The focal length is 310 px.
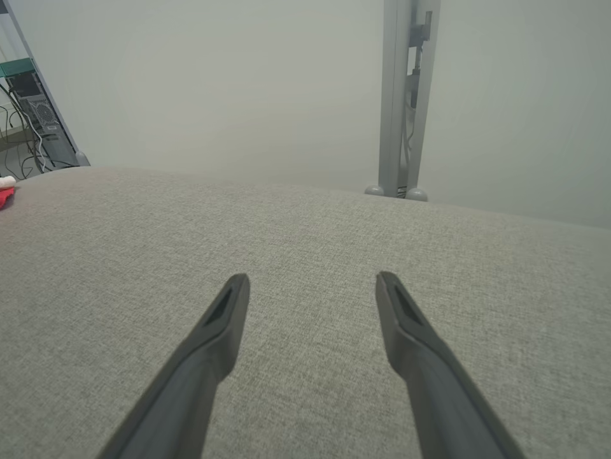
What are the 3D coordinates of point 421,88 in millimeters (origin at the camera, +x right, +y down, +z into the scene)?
(176, -214, 490)

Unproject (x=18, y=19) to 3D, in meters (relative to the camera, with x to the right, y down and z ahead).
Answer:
(-0.732, -0.536, 0.799)

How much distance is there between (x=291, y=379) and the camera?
13.4 cm

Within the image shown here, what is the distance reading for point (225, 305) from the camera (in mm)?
89

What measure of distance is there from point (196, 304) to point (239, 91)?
1.793ft

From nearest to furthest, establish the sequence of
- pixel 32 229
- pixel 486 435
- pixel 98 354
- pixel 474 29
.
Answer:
1. pixel 486 435
2. pixel 98 354
3. pixel 32 229
4. pixel 474 29

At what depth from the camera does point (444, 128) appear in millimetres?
503

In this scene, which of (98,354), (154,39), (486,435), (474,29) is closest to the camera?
(486,435)

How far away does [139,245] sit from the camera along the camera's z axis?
24.3cm

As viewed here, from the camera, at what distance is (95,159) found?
0.971 meters

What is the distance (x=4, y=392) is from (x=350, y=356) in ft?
0.555

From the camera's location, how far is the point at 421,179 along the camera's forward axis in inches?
22.21

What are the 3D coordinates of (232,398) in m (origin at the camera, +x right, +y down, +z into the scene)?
(-0.032, 0.072, 0.128)

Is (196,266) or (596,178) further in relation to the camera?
(596,178)

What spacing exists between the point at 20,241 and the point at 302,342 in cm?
28.2

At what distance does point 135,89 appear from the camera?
29.64 inches

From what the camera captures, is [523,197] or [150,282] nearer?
[150,282]

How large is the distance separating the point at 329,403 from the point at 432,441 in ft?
0.237

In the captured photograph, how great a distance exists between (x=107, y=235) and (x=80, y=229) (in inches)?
1.42

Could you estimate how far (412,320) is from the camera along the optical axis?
80mm

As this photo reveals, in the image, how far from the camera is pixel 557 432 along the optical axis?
0.348 ft

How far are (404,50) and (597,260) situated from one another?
40.0cm

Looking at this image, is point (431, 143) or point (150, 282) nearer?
point (150, 282)
